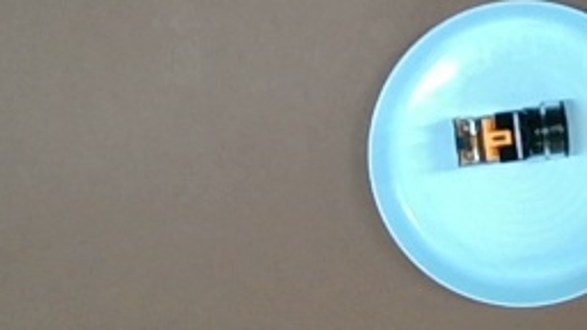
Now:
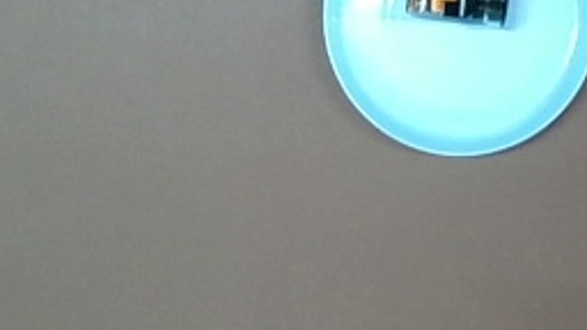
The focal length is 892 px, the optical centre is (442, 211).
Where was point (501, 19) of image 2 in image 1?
[564, 149]
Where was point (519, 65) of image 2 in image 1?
out of view
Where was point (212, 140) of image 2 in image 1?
out of view
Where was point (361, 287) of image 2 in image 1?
out of view
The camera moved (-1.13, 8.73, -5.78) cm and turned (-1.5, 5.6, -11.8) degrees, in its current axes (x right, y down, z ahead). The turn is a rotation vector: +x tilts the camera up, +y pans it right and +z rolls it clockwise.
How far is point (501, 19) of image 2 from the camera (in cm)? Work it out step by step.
Same point in image 1: (564, 149)
Lens distortion: small
Without the rotation = (564, 149) rotated by (1.5, -5.6, 11.8) degrees = (489, 143)
Parallax in y = 143 - 19 = 124 px
Pixels from centre = 143 - 211 = -68 px
Depth = (focal length × move down - pixels from centre × move ahead) / parallax = (892 × 8.73 - (-68) × (-5.78)) / 124 = (7787.16 - 393.04) / 124 = 7394.12 / 124 = 59.6 cm
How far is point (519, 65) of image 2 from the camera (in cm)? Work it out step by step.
Same point in image 1: out of view, so can't triangulate
Depth ≈ 60.7 cm
